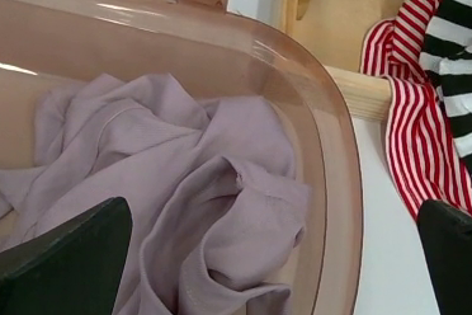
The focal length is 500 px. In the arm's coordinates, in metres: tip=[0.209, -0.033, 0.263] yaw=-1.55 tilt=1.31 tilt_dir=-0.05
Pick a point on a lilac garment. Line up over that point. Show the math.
Lilac garment: pixel (202, 170)
Where the gripper would land: (211, 287)
Offset right in the picture ≈ -0.009 m
Offset up in the picture ≈ 0.073 m
Picture right, in the arm's axes = (cos(yaw), sin(yaw)) = (cos(-1.55), sin(-1.55)) = (0.021, -1.000)
Picture up, in the arm's axes = (-sin(yaw), cos(yaw)) = (1.000, 0.021)
Move = offset right · picture right + offset up · picture up = -0.009 · (0.021, -1.000) + 0.073 · (1.000, 0.021) = (0.073, 0.011) m
Target = tip + move = (0.209, -0.033) + (0.073, 0.011) = (0.282, -0.022) m
Length of the move = √(0.073² + 0.011²) = 0.074 m
Lined up before moving (within 0.02 m)? 0.074 ≥ 0.02, so no
